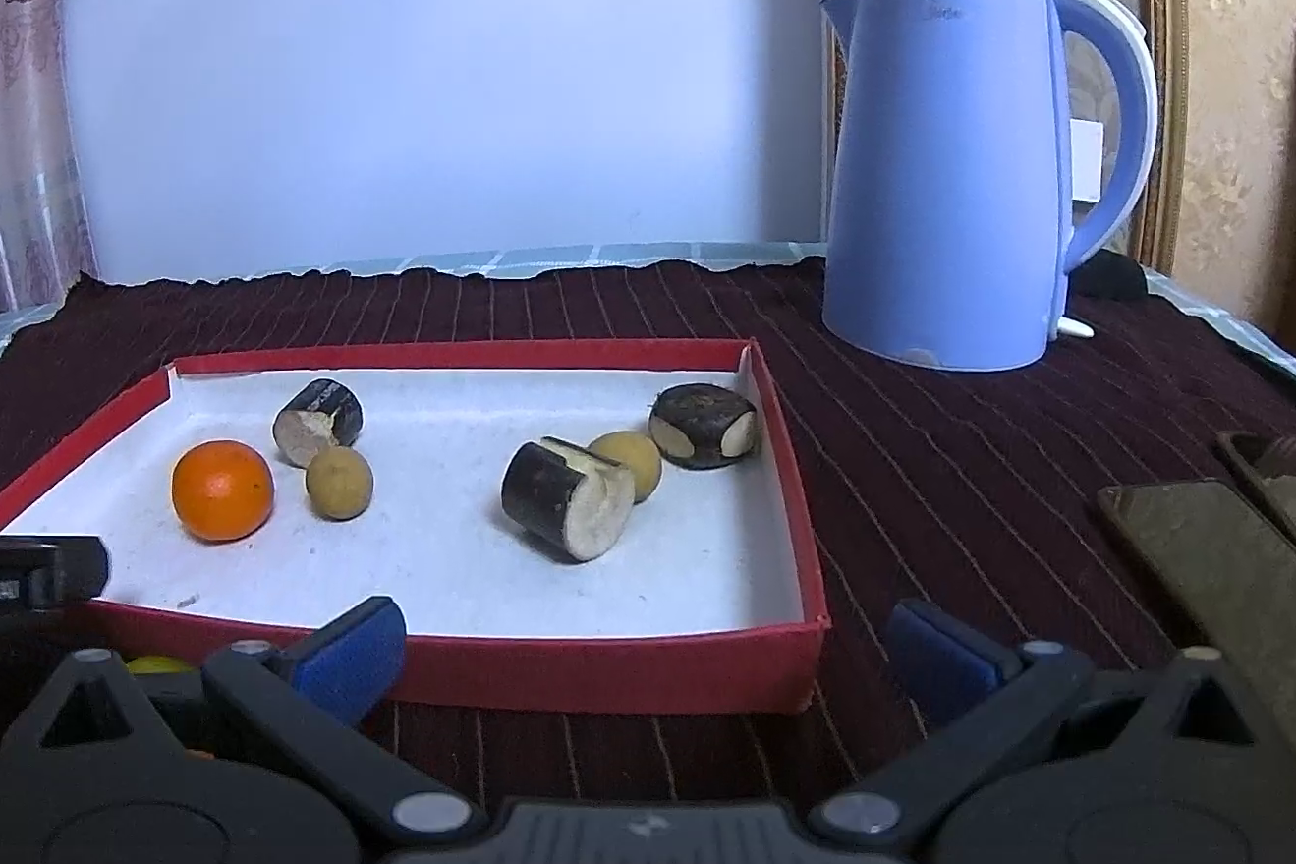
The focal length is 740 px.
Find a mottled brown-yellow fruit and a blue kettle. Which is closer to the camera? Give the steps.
Mottled brown-yellow fruit: at (636, 450), depth: about 26.6 cm
Blue kettle: at (953, 246), depth: about 37.2 cm
Depths: 26.6 < 37.2
Closer to the camera: mottled brown-yellow fruit
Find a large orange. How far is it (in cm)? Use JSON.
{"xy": [221, 481], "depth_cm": 24.7}
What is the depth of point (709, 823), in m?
0.056
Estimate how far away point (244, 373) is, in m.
0.349
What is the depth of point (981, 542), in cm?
24.7
